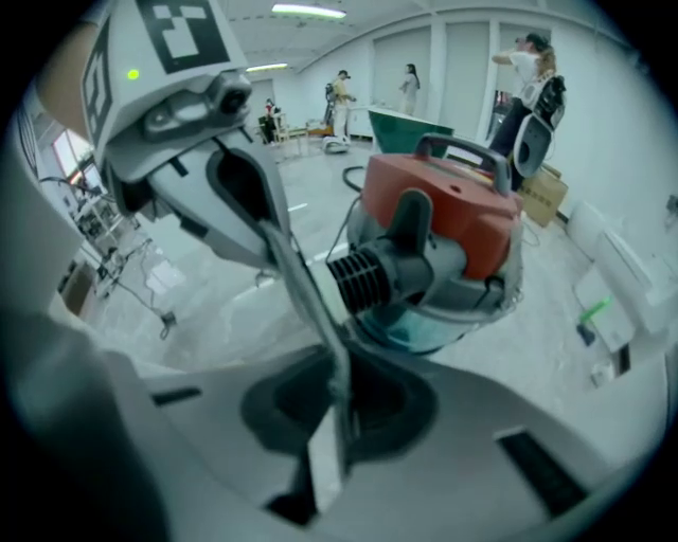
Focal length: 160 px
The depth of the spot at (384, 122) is 1606 millimetres.
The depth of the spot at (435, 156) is 1567 millimetres.
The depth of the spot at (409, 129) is 1459 millimetres.
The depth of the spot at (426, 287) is 129 millimetres.
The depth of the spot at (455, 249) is 123 millimetres.
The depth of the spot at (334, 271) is 123 millimetres.
